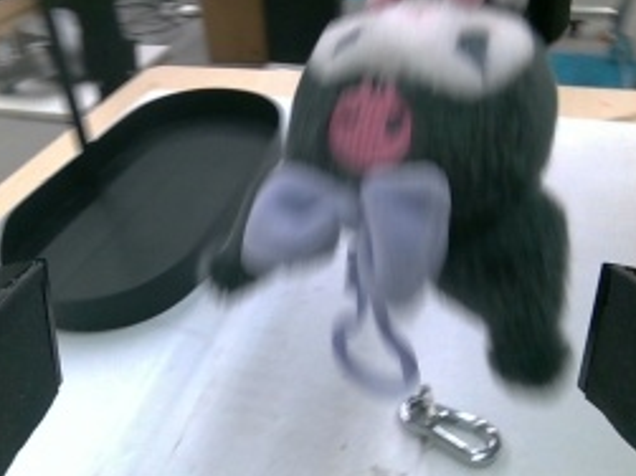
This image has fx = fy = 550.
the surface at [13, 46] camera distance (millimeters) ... 2211
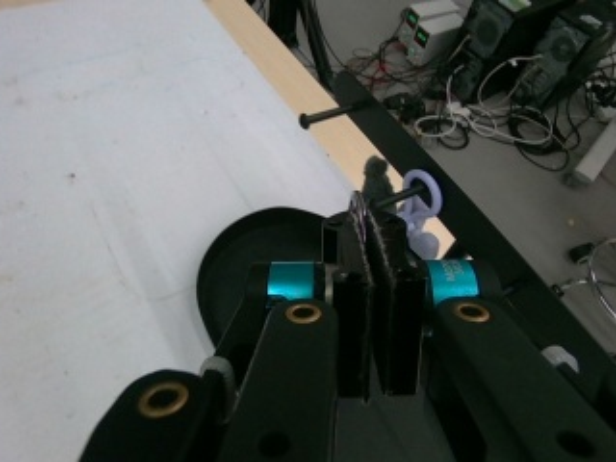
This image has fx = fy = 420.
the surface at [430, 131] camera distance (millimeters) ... 1472
